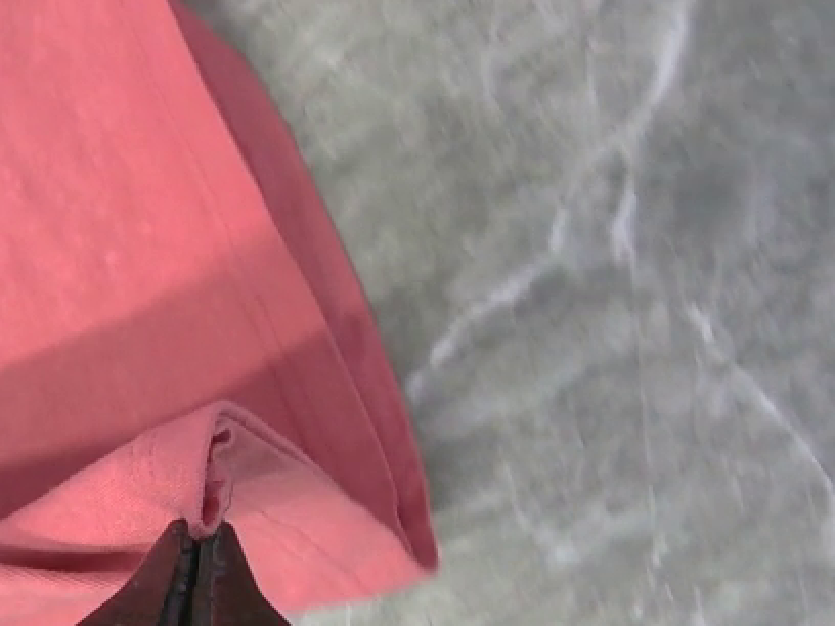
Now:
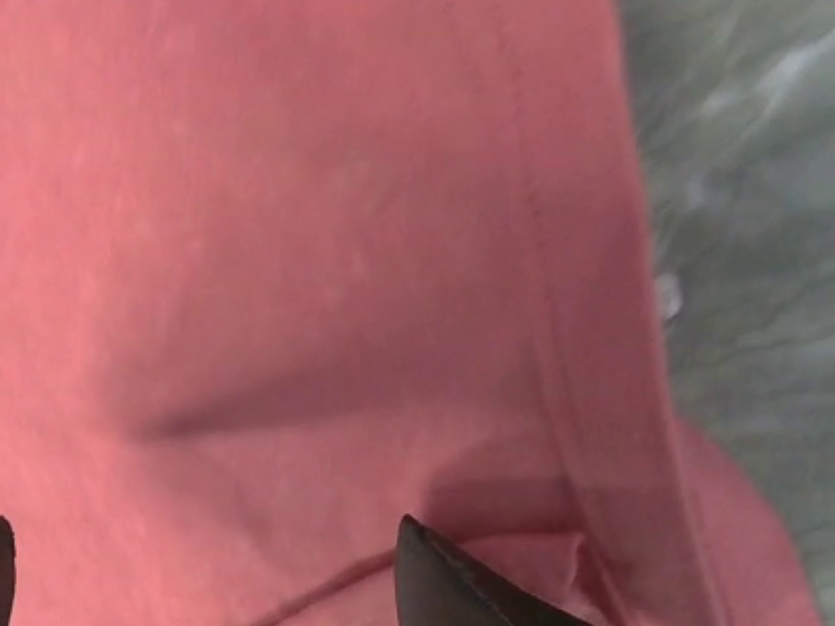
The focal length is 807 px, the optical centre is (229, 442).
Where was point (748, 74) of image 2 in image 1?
[400, 385]
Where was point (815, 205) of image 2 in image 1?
[448, 437]
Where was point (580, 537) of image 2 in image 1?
moved
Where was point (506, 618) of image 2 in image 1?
on the gripper
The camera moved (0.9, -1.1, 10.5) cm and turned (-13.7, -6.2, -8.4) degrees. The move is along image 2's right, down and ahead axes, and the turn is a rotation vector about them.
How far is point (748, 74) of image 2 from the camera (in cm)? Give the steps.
In image 1: (400, 385)
Lens distortion: small
With the camera's turn undone = (400, 385) rotated by (13.7, 6.2, 8.4) degrees = (526, 214)
Shift in x = 526 - 748 = -222 px
Pixels from centre = 526 - 229 = 297 px
Depth = (focal length * move right - pixels from centre * move ahead) / shift = (807 * 0.9 - 297 * 10.5) / (-222) = (726.3 - 3118.5) / (-222) = -2392.2 / (-222) = 10.8 cm
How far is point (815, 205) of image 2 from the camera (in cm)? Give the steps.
In image 1: (448, 437)
Lens distortion: too large to triangulate
Depth ~ 10.9 cm
